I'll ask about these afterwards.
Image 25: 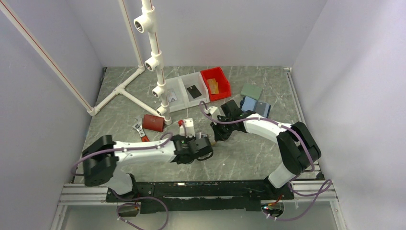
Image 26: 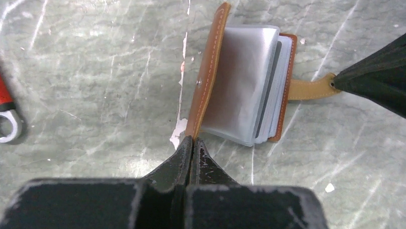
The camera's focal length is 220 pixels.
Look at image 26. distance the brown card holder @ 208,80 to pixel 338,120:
15.8 centimeters
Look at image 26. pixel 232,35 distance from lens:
17.7 centimeters
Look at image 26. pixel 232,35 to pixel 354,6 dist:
13.9 centimeters
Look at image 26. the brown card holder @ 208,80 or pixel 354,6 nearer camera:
the brown card holder @ 208,80
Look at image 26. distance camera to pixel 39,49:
20.0 centimeters
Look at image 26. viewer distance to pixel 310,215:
3.1 centimeters
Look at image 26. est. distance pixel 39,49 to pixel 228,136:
19.2 centimeters
